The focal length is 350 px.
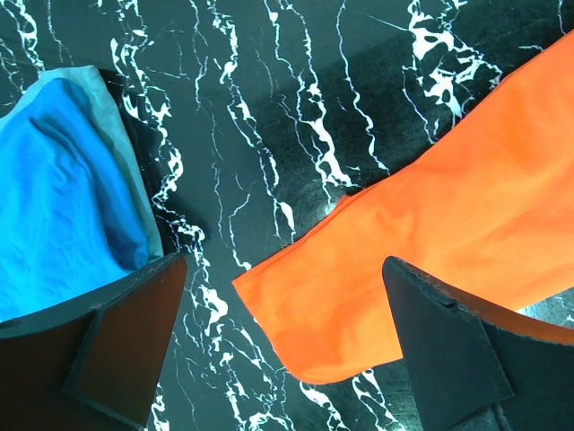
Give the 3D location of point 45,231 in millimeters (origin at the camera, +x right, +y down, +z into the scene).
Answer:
(-231, 12, 330)

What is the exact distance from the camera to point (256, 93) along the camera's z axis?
1.008ft

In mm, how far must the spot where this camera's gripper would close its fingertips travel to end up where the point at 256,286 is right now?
198

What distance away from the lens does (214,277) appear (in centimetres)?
36.2

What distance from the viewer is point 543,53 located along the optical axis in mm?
222

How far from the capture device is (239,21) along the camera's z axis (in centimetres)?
29.9

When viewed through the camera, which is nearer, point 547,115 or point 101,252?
point 547,115

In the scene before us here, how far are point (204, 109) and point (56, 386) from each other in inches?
11.55

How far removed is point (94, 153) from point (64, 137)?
0.092ft

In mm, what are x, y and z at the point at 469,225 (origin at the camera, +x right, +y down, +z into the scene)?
(130, 5, 249)

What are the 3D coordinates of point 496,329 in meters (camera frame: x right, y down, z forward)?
(0.045, 0.024, 0.074)

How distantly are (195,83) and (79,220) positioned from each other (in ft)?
0.546

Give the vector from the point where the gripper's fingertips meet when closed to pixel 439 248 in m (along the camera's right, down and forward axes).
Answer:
(0.113, 0.002, 0.109)

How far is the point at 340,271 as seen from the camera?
29.7 cm

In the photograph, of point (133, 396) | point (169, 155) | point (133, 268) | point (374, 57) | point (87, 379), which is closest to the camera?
point (87, 379)

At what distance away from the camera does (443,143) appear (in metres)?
0.252

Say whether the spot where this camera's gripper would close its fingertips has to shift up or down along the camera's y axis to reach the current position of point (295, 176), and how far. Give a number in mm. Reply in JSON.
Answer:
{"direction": "up", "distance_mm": 57}

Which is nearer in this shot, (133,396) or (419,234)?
(133,396)

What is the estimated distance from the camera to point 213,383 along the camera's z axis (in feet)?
1.291

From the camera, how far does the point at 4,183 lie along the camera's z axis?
32.9 cm

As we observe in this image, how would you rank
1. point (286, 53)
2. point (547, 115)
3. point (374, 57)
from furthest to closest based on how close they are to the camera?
point (286, 53), point (374, 57), point (547, 115)

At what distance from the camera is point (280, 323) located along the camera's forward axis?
33.3 centimetres

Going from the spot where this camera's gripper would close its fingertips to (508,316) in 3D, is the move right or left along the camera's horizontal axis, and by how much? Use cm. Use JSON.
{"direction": "right", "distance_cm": 5.6}

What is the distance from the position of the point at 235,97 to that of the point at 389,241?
0.604ft

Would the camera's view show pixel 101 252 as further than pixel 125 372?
Yes

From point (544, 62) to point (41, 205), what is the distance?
0.423 m

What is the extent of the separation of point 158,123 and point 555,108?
1.069ft
